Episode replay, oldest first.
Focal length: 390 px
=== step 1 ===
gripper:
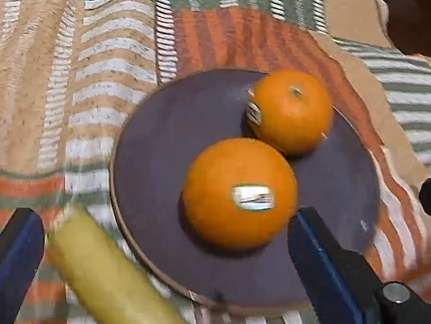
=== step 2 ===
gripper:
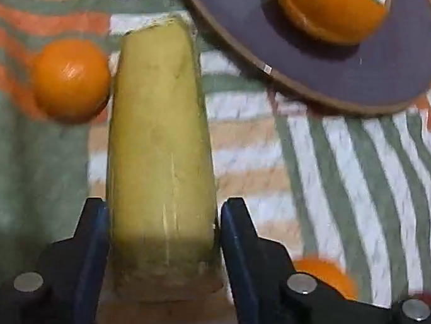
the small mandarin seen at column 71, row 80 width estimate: 1.4 inches.
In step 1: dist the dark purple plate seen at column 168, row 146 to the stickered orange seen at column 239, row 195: 3.0 inches.
